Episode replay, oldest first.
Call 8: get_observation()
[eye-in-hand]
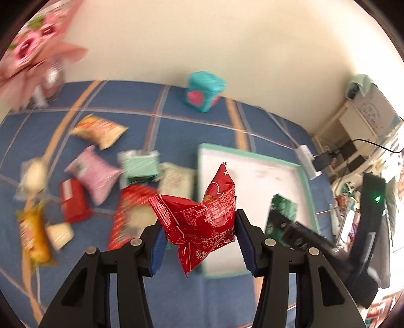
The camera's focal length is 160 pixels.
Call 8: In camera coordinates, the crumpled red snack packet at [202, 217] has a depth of 3.7 inches.
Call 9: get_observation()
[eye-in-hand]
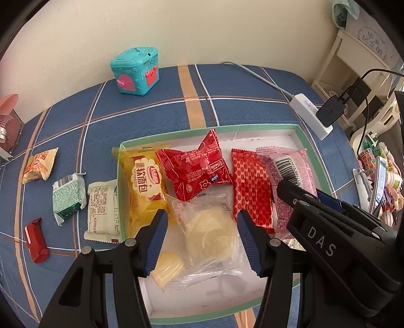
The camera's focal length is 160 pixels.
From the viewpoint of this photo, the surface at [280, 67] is 14.3 inches away.
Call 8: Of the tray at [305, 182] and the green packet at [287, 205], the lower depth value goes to the green packet.
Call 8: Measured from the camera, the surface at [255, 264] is 2.6 inches away.
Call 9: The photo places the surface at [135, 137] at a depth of 8.7 inches.
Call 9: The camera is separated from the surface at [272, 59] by 13.2 inches.
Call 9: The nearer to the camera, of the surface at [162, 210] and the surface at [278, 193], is the surface at [162, 210].
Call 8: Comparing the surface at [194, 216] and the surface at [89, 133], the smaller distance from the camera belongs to the surface at [194, 216].
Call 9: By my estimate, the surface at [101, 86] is 11.1 inches from the camera.
